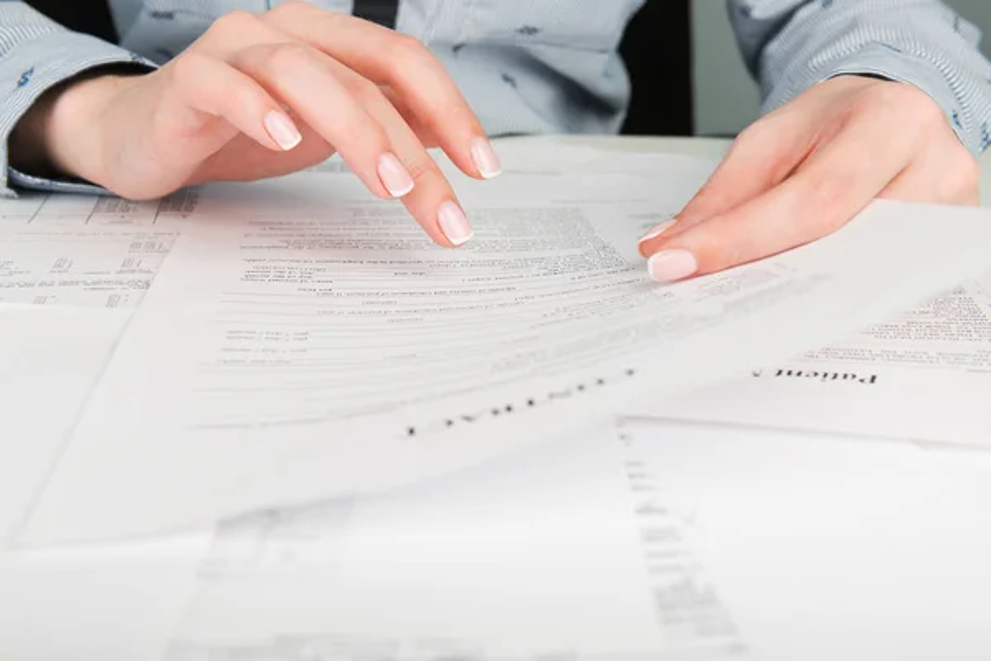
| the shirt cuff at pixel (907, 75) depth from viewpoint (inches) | 25.8 |
